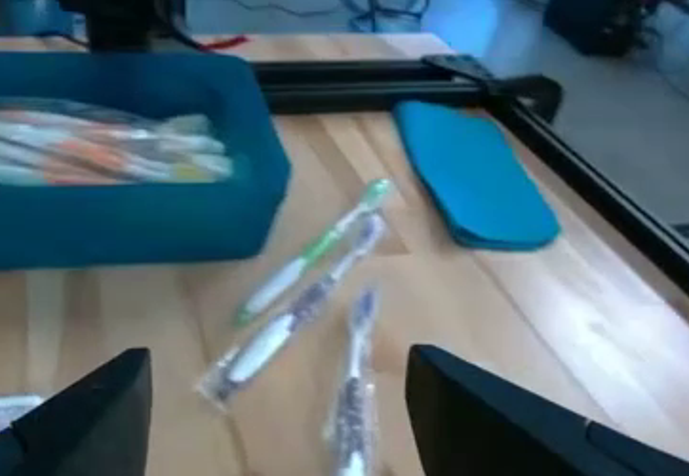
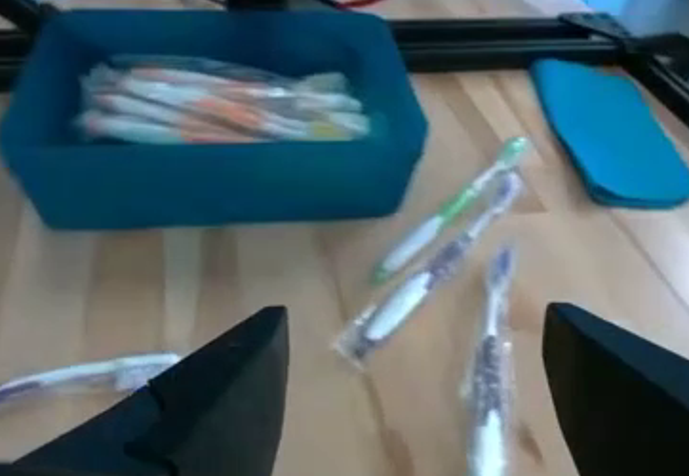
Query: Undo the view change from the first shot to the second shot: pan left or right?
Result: Right.
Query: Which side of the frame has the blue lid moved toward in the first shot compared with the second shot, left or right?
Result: Left.
